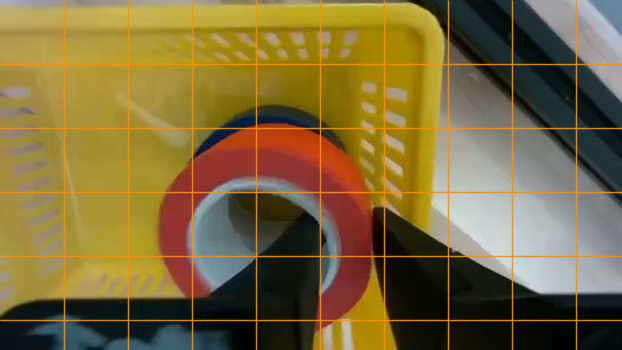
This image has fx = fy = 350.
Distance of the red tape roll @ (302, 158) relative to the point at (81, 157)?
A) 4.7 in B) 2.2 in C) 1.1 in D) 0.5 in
A) 4.7 in

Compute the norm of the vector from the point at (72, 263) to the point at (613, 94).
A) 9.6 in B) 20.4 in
A) 9.6 in

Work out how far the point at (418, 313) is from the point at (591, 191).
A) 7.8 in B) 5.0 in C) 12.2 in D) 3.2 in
B) 5.0 in

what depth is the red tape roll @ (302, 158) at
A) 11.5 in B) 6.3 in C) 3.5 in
C) 3.5 in

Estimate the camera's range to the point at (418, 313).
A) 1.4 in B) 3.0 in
B) 3.0 in

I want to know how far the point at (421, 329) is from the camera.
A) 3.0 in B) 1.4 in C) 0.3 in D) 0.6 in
A) 3.0 in

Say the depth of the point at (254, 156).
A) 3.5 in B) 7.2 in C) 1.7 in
A) 3.5 in

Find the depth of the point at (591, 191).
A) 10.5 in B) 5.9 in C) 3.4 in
B) 5.9 in

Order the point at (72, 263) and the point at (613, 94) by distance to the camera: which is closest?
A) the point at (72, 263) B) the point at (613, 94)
B) the point at (613, 94)

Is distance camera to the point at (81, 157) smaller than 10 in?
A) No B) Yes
B) Yes

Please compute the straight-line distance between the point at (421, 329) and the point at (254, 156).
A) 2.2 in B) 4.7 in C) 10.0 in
A) 2.2 in

